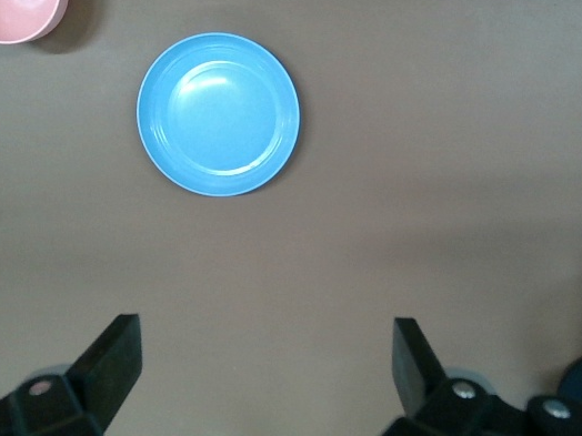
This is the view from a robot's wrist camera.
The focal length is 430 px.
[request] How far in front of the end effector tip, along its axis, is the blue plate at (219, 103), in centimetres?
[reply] Along where the gripper points, the separation between its tips and the blue plate at (219, 103) is 39.1 cm.
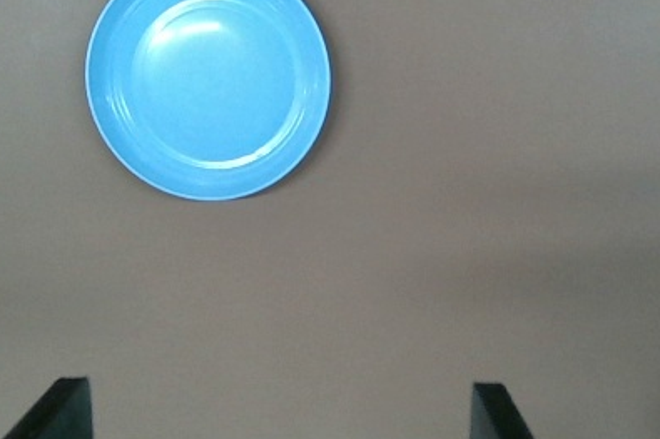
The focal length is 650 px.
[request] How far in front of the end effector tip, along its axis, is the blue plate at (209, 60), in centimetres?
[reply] Along where the gripper points, the separation between its tips and the blue plate at (209, 60) is 39.1 cm.
